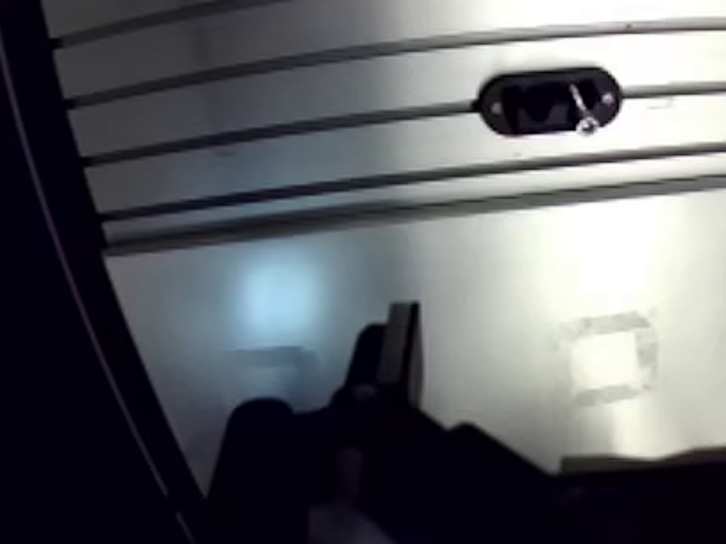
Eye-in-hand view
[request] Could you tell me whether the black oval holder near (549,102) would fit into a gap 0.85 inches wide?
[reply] No.
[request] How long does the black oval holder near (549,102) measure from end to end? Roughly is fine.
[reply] 4 inches.
